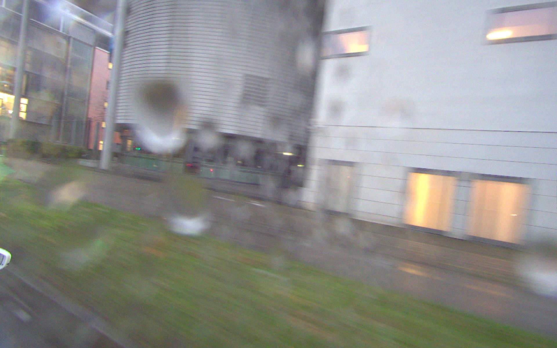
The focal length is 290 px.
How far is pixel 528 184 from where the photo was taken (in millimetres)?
8830

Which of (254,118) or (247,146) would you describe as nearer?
(254,118)

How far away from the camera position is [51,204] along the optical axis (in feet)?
21.5

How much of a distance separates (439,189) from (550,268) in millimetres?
3733

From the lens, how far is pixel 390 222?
10.7 m

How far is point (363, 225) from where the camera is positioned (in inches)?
405

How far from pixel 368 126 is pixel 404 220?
372cm

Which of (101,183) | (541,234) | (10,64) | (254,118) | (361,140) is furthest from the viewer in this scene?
(10,64)

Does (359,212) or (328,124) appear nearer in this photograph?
(359,212)

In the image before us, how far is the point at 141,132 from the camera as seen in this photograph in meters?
23.7

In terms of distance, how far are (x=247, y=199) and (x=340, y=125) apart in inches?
207

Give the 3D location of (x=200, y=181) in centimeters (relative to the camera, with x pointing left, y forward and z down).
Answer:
(535, 1931, -3)

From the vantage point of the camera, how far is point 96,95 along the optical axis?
50.1 meters

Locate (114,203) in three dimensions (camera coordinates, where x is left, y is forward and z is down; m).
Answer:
(4.77, 8.27, 0.60)

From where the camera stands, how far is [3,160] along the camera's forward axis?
16934mm

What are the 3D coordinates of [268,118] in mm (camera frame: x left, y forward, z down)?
(783, 20118, -4256)

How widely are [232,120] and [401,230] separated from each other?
13598 mm

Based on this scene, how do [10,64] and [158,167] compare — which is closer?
[158,167]

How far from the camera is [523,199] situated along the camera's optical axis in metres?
8.87

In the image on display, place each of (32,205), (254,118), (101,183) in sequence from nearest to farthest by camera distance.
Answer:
(32,205) < (101,183) < (254,118)

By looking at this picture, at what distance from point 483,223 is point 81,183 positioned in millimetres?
15416

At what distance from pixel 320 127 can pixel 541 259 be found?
8.02m

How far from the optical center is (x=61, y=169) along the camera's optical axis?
685 inches
